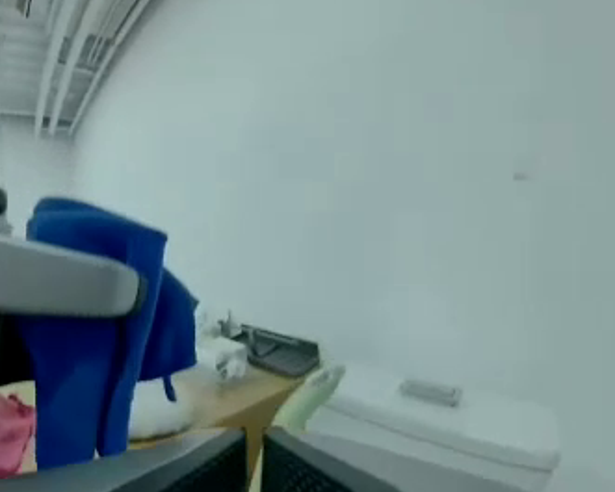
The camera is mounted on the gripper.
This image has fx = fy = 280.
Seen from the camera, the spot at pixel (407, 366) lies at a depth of 54.0 cm.
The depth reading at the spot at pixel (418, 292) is 54.3 cm.
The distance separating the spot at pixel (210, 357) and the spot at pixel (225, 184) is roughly 56.6 cm.
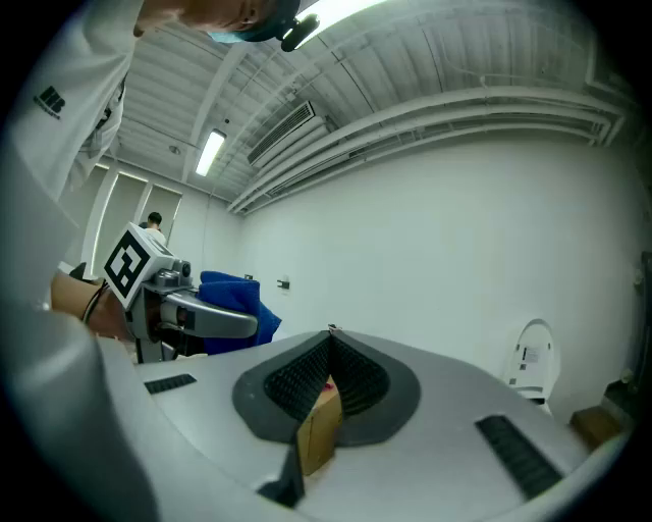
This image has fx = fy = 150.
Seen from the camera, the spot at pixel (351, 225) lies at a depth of 161.9 cm.
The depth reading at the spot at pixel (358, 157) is 172.6 cm.
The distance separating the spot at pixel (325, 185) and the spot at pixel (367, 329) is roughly 187.2 cm.
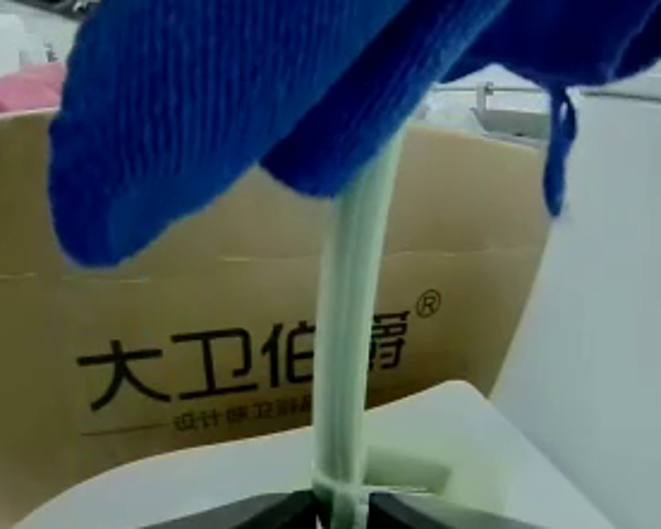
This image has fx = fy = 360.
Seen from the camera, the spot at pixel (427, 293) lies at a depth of 40.6 cm.
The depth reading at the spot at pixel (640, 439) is 18.8 cm.
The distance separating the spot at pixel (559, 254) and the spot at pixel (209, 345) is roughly 32.8 cm.
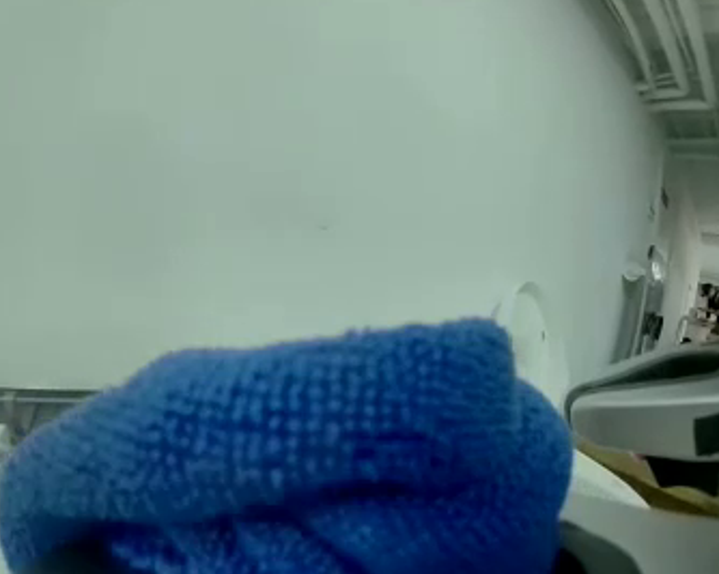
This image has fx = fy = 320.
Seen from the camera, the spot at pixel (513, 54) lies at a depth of 94.2 cm.
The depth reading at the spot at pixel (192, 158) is 55.0 cm.
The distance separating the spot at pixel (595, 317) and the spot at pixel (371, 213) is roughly 160.1 cm.
